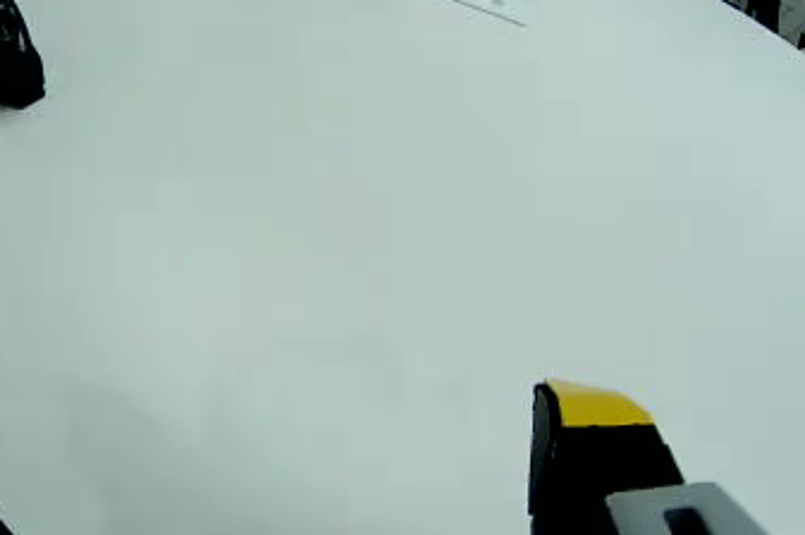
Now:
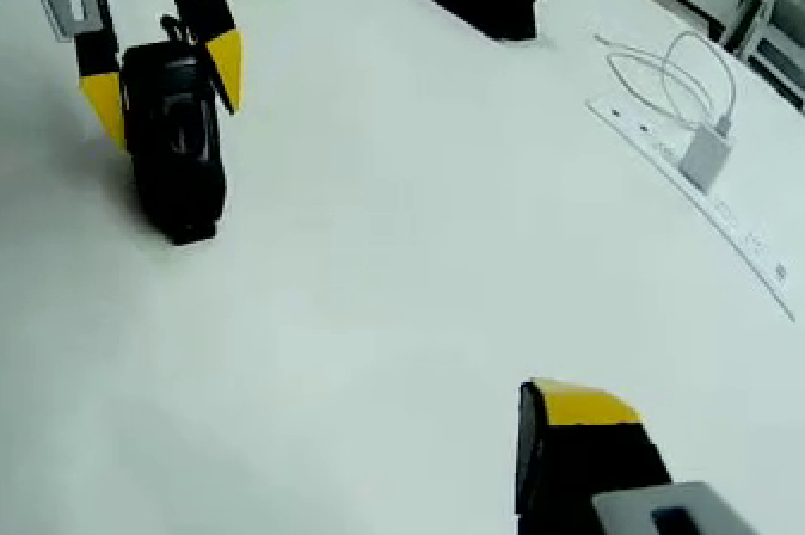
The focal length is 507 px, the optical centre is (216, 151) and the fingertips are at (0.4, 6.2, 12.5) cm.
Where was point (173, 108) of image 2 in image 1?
out of view
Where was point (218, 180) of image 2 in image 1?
[37, 62]
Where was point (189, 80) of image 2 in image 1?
out of view
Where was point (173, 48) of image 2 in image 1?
out of view
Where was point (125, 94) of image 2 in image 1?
out of view
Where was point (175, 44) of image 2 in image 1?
out of view
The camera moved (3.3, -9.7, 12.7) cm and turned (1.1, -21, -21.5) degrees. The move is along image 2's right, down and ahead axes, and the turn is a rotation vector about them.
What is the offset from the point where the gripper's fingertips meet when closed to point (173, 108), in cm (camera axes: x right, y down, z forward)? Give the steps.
Match in image 1: out of view, so can't triangulate
Estimated depth ≈ 24.9 cm
Right of the camera = (x - centre x) × depth / focal length = (173 - 216) × 24.9 / 507 = -2.1 cm
Down from the camera = (y - centre y) × depth / focal length = (108 - 151) × 24.9 / 507 = -2.1 cm
From the fingertips = (right, down, depth) - fingertips = (-2.1, -2.1, 24.9) - (0.4, 6.2, 12.5) = (-2.5, -8.3, 12.4) cm
Between the fingers? no
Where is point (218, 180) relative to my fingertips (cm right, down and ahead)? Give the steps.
Match in image 1: (37, 62)
Lens distortion: too large to triangulate
Estimated depth ≈ 26.1 cm
Right of the camera = (x - centre x) × depth / focal length = (218 - 216) × 26.1 / 507 = 0.1 cm
Down from the camera = (y - centre y) × depth / focal length = (180 - 151) × 26.1 / 507 = 1.5 cm
From the fingertips = (right, down, depth) - fingertips = (0.1, 1.5, 26.1) - (0.4, 6.2, 12.5) = (-0.3, -4.7, 13.6) cm
Between the fingers? no
